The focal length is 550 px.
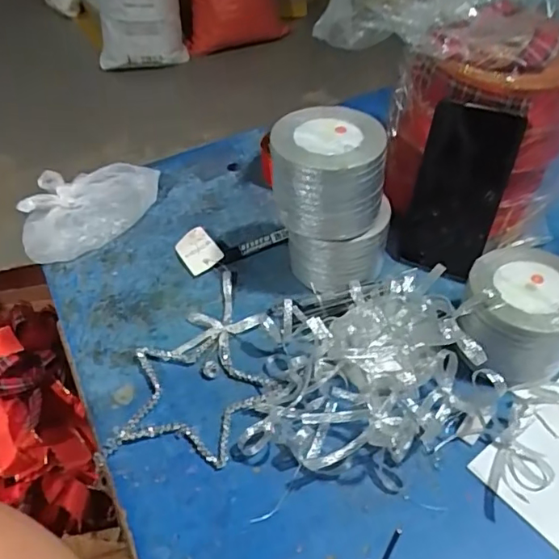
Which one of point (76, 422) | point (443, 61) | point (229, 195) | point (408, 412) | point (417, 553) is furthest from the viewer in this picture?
point (76, 422)

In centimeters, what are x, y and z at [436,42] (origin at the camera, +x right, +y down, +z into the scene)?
(13.9, -21.1, 49.2)

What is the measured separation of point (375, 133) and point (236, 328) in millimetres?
214

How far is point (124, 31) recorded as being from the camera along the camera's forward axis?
2.084m

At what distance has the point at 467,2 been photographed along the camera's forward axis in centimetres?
51.5

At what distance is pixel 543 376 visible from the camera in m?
0.450

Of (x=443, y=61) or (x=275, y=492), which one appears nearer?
(x=275, y=492)

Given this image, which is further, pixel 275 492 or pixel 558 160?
pixel 558 160

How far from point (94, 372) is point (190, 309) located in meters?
0.108

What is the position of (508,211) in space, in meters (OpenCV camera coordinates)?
(0.226, -0.067, 0.548)

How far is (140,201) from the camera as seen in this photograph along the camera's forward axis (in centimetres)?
63.0

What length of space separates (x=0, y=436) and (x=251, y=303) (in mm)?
457

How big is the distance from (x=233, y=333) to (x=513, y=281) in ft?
0.805

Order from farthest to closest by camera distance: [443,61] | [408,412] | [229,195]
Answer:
[229,195] > [443,61] > [408,412]

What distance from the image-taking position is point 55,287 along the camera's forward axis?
56.6 cm

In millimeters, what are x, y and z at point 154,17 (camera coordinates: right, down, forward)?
(-505, -1059, 2189)

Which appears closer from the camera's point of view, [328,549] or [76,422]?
[328,549]

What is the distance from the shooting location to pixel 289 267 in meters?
0.570

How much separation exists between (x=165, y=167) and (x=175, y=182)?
0.108ft

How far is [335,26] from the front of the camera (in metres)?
0.508

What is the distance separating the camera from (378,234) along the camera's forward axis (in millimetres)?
501

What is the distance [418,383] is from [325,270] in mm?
149

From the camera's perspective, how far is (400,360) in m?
0.408
